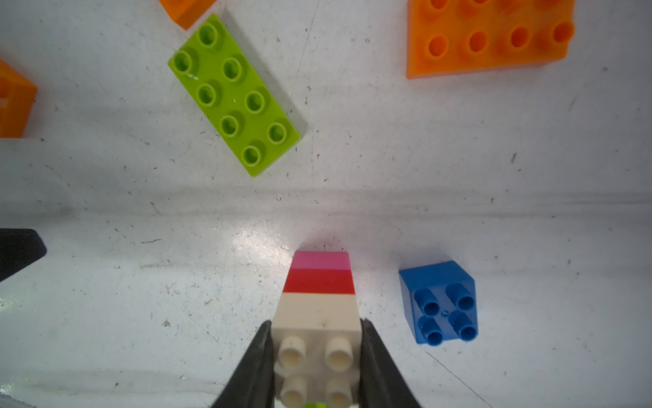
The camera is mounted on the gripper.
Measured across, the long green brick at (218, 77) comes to 3.0 centimeters.
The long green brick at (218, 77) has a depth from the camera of 10.3 centimeters.
